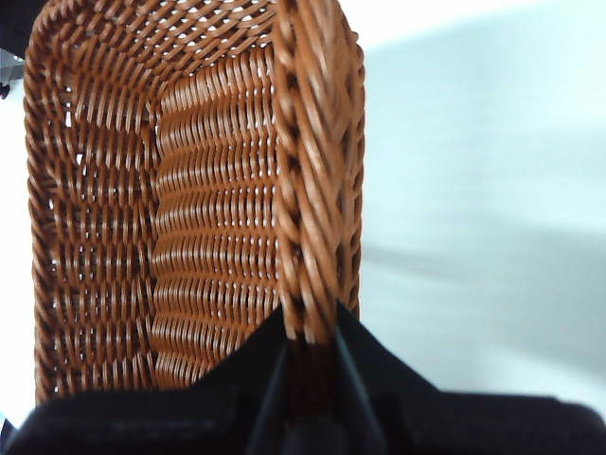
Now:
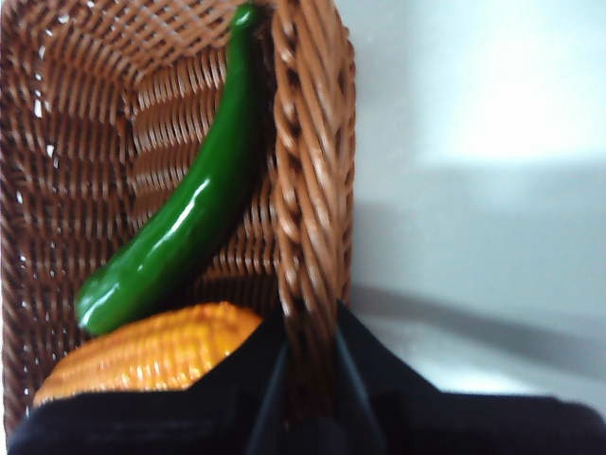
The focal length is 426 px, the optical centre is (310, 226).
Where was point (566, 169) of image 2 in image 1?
[498, 248]
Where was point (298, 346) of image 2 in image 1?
on the gripper
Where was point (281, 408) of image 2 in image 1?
on the gripper
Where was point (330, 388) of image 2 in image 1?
on the gripper
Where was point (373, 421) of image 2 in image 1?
on the gripper
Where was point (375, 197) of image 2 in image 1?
[393, 243]
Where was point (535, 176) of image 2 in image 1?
[482, 249]
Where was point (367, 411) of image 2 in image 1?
on the gripper
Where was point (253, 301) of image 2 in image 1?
hidden
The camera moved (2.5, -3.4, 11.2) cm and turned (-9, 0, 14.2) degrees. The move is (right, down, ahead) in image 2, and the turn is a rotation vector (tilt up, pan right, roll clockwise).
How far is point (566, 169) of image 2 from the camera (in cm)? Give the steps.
Match in image 1: (498, 248)
Lens distortion: small
Corrected for the turn = (498, 248) rotated by (9, 0, -14.2) degrees = (492, 134)
Shift in x = 492 − 566 = -74 px
Pixels from centre = 492 − 310 = 182 px
Depth = (focal length × move right − pixels from centre × move ahead) / shift = (426 × 2.5 − 182 × 11.2) / (-74) = (1065 − 2038.4) / (-74) = -973.4 / (-74) = 13.2 cm
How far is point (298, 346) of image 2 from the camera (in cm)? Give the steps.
Match in image 1: it moves with the camera, so can't triangulate
Depth ≈ 10.5 cm
